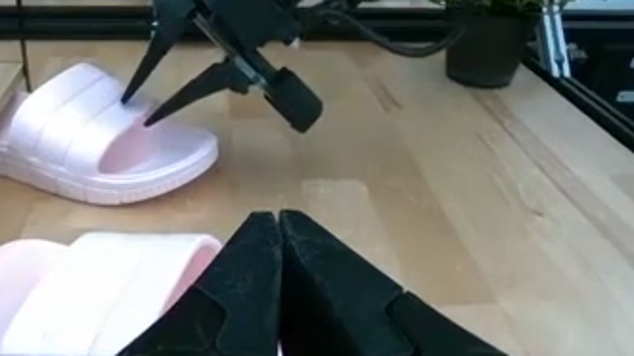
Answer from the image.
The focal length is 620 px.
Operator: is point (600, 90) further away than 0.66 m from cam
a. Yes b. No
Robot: a. Yes
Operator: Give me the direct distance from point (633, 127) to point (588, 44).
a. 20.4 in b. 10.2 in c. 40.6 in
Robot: b. 10.2 in
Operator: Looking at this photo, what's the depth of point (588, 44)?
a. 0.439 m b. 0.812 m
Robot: b. 0.812 m
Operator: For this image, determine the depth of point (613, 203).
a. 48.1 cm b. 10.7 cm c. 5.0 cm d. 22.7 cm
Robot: a. 48.1 cm
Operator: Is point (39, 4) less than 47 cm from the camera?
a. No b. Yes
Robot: a. No
